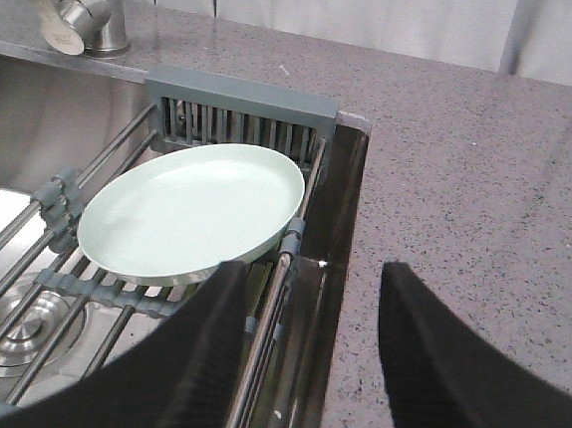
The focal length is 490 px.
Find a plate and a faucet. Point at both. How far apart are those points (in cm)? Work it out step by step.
Plate: at (193, 209), depth: about 43.0 cm
Faucet: at (88, 18), depth: about 46.9 cm
Gap across the image: about 20.7 cm
Depth gap = 46.9 - 43.0 = 3.9 cm
Distance = sqrt(gap across the image^2 + depth gap^2) = sqrt(20.7^2 + 3.9^2) = 21.1 cm
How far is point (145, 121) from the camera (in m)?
0.50
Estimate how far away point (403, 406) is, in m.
0.10
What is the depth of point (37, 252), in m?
0.35
